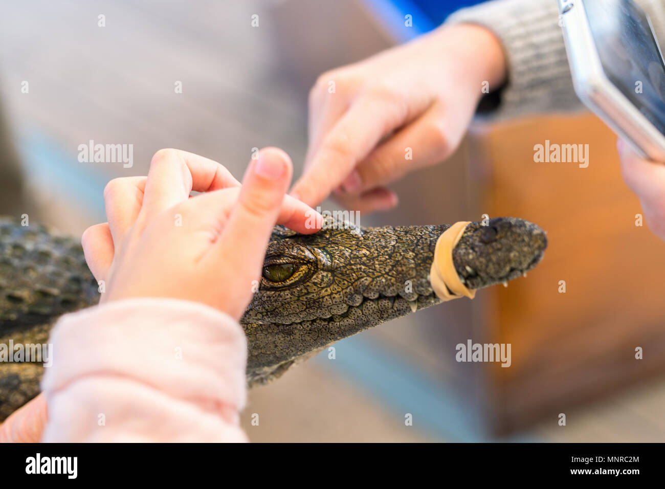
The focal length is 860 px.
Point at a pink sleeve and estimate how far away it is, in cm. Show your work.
Pixel: (146, 374)
Edges: (42, 380), (243, 369)
Size in pixels = sqrt((243 - 42)^2 + (380 - 369)^2) = 201 px
Actual size: about 7.7 cm
Distance = focal length * actual size / size in pixels = 860 * 7.7 / 201 = 32.9 cm
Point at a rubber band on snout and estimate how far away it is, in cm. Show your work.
Pixel: (446, 266)
Edges: (447, 300), (450, 226)
Size in pixels = sqrt((450 - 447)^2 + (300 - 226)^2) = 74 px
Actual size: about 3.5 cm
Distance = focal length * actual size / size in pixels = 860 * 3.5 / 74 = 40.7 cm
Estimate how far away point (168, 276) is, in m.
0.34
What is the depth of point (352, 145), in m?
0.52
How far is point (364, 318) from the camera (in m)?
0.44
